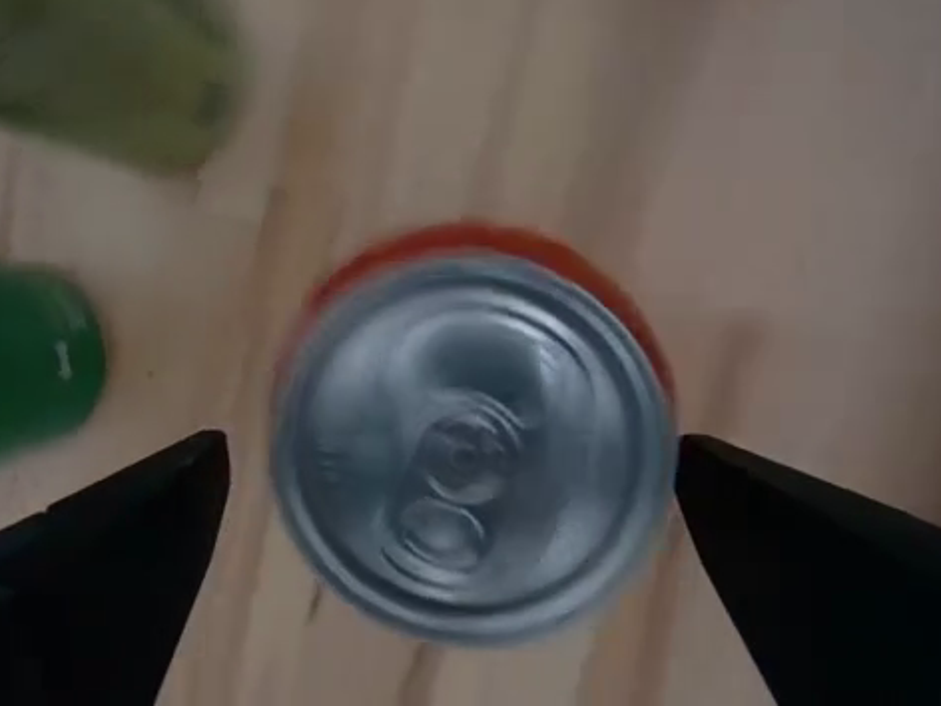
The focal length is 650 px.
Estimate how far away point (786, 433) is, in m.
0.197
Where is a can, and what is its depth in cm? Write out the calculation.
Position in the image: (473, 459)
Endpoints: (274, 433), (674, 433)
Apparent span = 674 - 274 = 400 px
Real span: about 5.6 cm
Depth = focal length * real span / apparent span = 650 * 5.6 / 400 = 9.1 cm
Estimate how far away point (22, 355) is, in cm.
17.4
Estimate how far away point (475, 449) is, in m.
0.088
